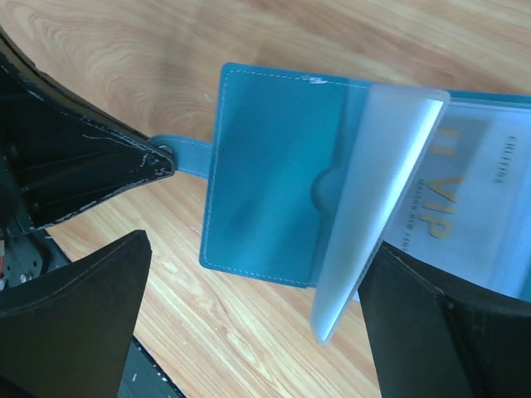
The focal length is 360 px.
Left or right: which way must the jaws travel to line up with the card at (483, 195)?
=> Right.
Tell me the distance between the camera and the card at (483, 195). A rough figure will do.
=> About 15 cm.
